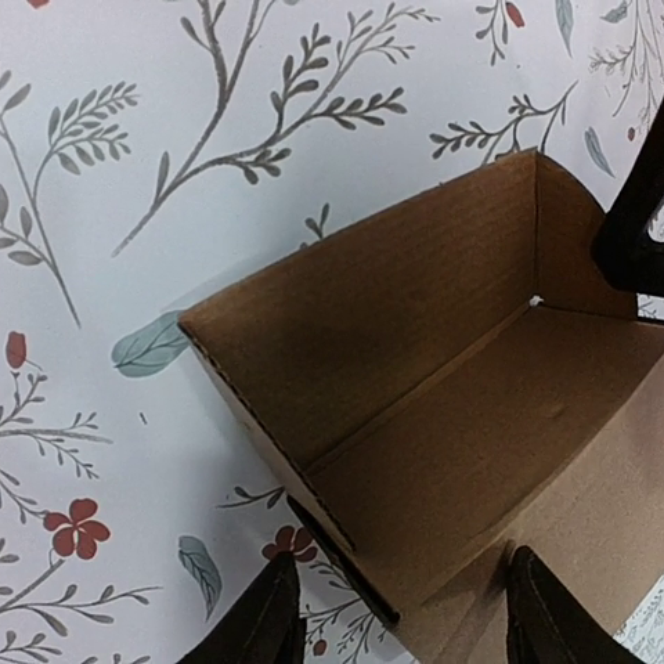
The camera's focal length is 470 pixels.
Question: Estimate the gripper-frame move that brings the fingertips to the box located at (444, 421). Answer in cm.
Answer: Move 1 cm right, 1 cm up and 4 cm forward.

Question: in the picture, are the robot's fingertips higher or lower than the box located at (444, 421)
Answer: In the picture, the robot's fingertips appear lower than the box located at (444, 421).

